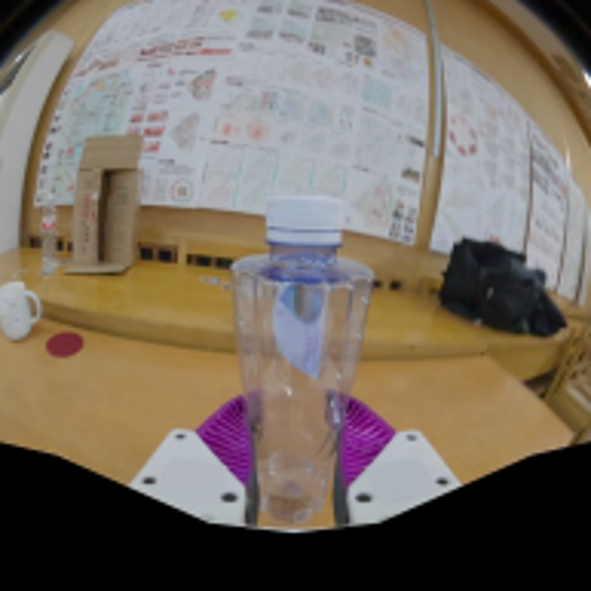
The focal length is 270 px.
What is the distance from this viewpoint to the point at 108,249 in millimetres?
679

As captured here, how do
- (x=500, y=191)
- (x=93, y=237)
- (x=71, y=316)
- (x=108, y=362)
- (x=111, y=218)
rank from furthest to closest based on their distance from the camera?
(x=500, y=191) → (x=111, y=218) → (x=93, y=237) → (x=71, y=316) → (x=108, y=362)

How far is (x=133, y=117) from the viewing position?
2.211ft

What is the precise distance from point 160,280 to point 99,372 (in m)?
0.373

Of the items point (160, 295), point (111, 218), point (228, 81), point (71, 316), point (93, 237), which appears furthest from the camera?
point (228, 81)

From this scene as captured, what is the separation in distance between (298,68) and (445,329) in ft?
3.345

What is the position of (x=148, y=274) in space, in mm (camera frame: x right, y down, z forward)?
(-424, -60, 690)

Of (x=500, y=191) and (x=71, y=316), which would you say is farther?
(x=500, y=191)

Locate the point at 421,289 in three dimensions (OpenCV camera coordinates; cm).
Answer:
(54.8, -2.5, 108.1)

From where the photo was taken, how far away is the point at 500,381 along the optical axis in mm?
498

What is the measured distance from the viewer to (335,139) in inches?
32.72

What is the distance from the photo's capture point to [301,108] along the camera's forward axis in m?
0.777

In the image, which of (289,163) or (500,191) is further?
(500,191)

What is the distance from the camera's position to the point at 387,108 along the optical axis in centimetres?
81.6

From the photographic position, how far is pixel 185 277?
2.357 ft

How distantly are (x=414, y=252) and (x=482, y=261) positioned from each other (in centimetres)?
31.3

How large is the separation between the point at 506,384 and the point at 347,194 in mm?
804

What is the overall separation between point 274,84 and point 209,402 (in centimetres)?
98.3

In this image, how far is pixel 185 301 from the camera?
1.829 ft

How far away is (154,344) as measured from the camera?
45.0 cm

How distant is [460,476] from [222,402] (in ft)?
1.191

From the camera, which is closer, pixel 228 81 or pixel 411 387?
pixel 411 387

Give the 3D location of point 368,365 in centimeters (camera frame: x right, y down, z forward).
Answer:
(15.2, 14.6, 52.8)
